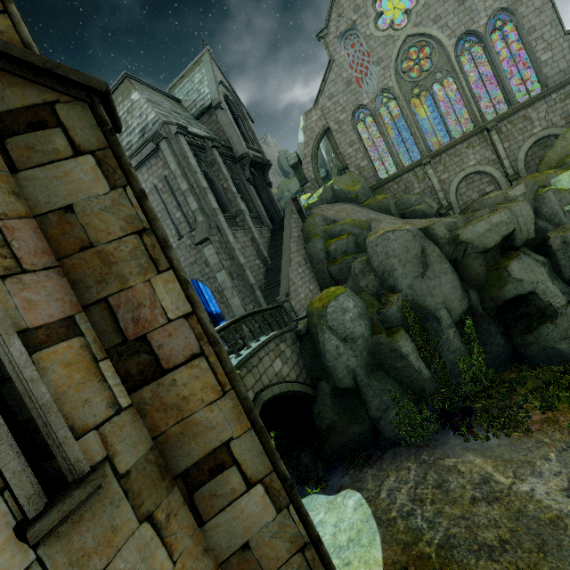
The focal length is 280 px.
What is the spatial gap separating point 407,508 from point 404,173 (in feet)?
80.5

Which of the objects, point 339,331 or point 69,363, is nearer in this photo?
point 69,363

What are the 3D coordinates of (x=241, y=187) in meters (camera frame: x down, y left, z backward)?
(-7.39, 3.27, -21.59)

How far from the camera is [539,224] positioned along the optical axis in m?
14.0

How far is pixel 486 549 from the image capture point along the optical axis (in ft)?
23.4

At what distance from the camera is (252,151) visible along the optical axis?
23078 mm

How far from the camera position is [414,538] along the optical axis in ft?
26.6

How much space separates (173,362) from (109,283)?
0.95 meters

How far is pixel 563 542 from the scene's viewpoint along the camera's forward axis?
22.0 feet

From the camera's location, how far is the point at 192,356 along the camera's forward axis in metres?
2.84

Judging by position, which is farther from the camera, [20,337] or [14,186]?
[14,186]

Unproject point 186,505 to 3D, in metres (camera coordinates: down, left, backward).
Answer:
(2.07, 0.93, -2.68)

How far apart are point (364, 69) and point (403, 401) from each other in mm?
27089

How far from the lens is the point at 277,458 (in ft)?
9.69

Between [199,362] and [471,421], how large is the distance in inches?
494

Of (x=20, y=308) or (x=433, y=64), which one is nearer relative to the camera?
(x=20, y=308)

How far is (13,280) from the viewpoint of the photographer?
2.23 meters

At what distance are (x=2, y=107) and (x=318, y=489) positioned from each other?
14.1 metres

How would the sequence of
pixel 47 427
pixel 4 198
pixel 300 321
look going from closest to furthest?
pixel 47 427 < pixel 4 198 < pixel 300 321

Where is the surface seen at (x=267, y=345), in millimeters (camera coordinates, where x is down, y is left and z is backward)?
(2240, 647, -10617)

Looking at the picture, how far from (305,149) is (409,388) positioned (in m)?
24.3

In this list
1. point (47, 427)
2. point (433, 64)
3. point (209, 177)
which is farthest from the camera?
point (433, 64)

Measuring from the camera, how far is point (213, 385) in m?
2.87
